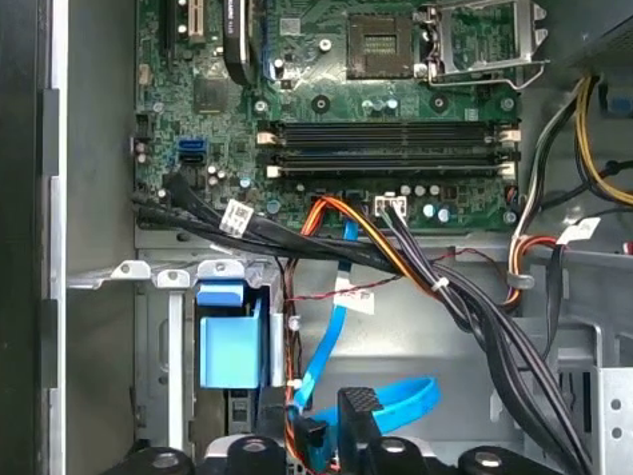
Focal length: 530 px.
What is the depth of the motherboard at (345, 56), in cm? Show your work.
Real span: about 23.8 cm
Edge pixels: (138, 56), (510, 56)
Span in the image = 510 - 138 = 372 px
Depth = focal length * real span / span in the image = 530 * 23.8 / 372 = 33.9 cm
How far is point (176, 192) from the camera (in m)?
0.291
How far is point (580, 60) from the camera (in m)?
0.291
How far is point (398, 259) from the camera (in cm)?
28.0
